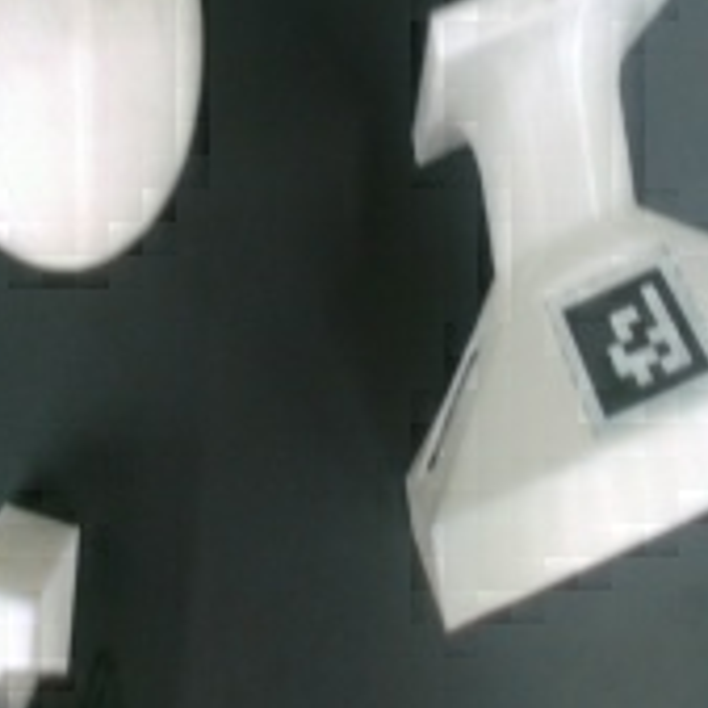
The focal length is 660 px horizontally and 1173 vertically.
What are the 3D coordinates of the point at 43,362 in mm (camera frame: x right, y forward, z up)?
(-86, 189, -1)

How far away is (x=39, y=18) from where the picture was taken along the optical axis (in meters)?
0.13

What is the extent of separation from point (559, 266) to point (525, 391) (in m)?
0.02

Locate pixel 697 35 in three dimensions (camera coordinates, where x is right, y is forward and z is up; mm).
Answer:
(98, 187, 51)

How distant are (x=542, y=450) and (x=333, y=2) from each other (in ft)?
0.33

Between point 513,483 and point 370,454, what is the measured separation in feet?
0.28

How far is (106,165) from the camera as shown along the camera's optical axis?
0.14 m

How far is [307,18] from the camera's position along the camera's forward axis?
0.18 meters

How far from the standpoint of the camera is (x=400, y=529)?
0.654ft

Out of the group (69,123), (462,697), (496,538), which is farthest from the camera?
(462,697)

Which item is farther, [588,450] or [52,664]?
[52,664]

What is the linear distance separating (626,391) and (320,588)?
10.7cm

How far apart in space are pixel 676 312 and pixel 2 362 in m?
0.17

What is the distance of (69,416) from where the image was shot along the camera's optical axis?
7.50 inches

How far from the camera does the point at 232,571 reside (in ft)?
0.65

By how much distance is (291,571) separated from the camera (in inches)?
7.83

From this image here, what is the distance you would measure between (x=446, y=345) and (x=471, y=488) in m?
0.08

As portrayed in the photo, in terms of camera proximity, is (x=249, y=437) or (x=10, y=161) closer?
(x=10, y=161)

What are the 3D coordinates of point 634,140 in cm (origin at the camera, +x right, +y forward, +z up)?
(8.1, 18.9, 3.5)

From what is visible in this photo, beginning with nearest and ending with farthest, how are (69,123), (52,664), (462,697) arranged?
(69,123) → (52,664) → (462,697)

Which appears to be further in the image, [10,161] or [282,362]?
[282,362]

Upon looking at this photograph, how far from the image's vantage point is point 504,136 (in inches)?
5.85

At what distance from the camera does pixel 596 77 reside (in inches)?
5.67
